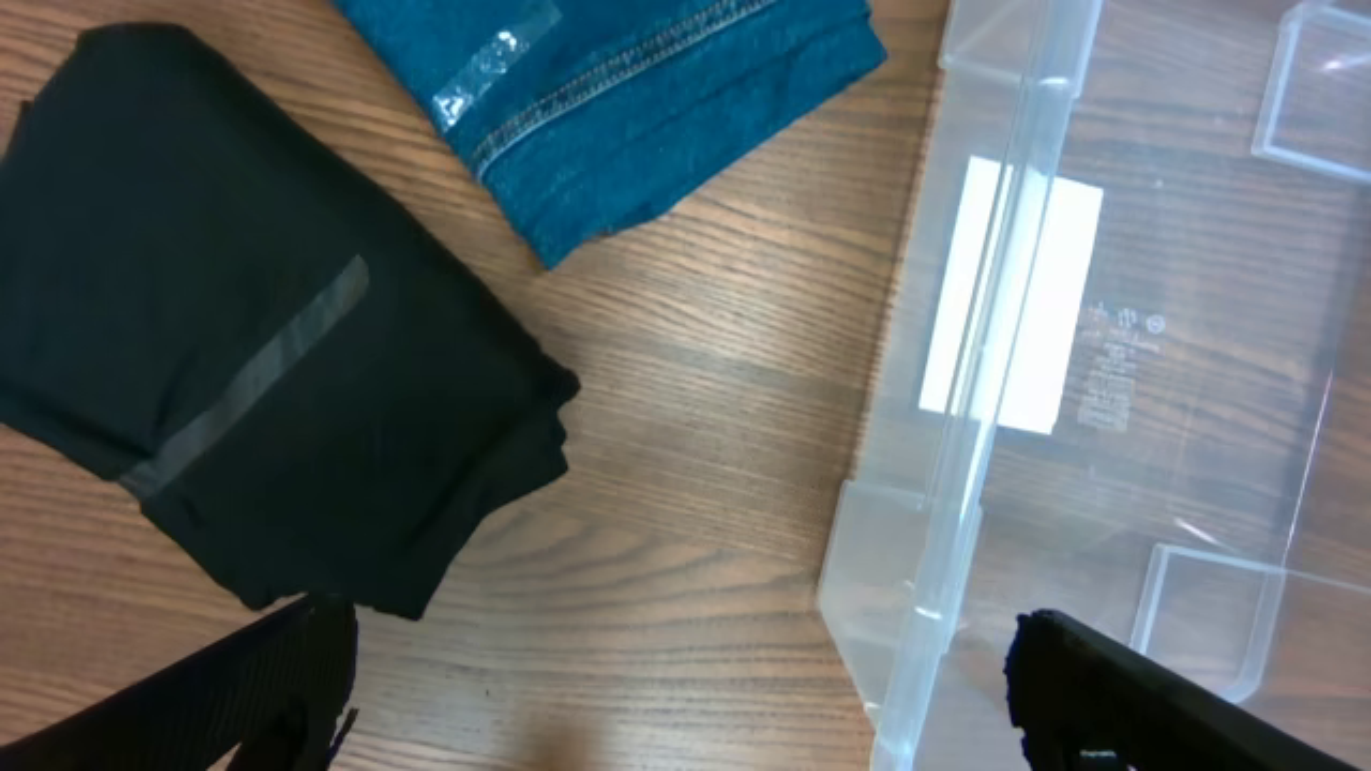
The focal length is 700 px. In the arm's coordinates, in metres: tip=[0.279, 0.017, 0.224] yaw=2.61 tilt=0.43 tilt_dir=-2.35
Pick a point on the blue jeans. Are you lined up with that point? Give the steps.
Blue jeans: pixel (607, 95)
Going straight down, the gripper lands at: (631, 439)
Gap right in the picture ≈ -0.012 m
Gap up in the picture ≈ 0.143 m
Picture right, in the arm's axes = (cos(yaw), sin(yaw)) = (cos(2.61), sin(2.61)) = (-0.862, 0.507)
Picture up, in the arm's axes = (-sin(yaw), cos(yaw)) = (-0.507, -0.862)
Move = gap right × picture right + gap up × picture up = -0.012 × (-0.862, 0.507) + 0.143 × (-0.507, -0.862) = (-0.062, -0.129) m
Target = tip + move = (0.279, 0.017) + (-0.062, -0.129) = (0.217, -0.112) m
Distance to move = √((-0.062)² + (-0.129)²) = 0.143 m
Lined up (within 0.02 m)? 0.143 ≥ 0.02, so no
